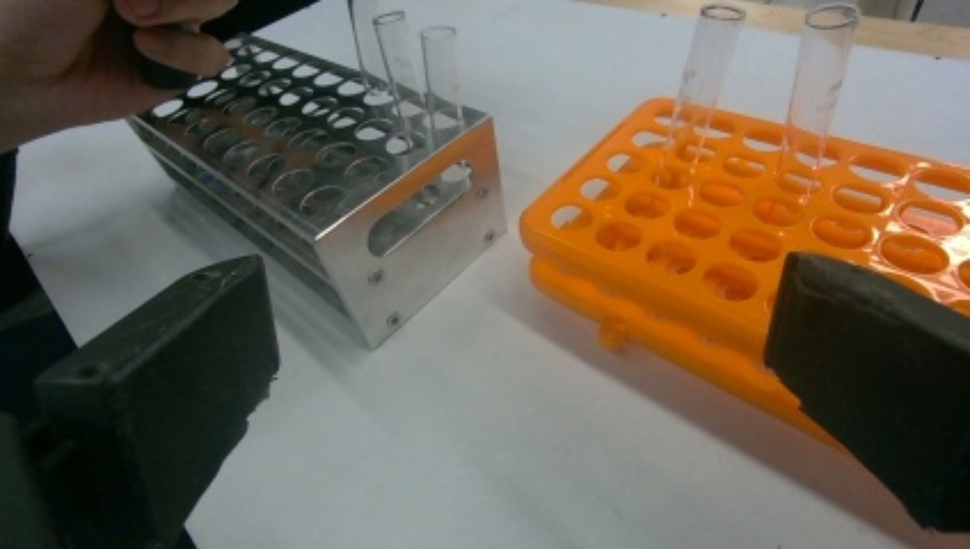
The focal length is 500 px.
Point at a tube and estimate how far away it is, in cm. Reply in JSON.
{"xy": [685, 152], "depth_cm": 22.4}
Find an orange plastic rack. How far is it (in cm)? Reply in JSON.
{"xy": [657, 257], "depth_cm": 19.6}
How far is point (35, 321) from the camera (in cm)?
36.5
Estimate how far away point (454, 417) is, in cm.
21.0
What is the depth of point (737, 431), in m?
0.189
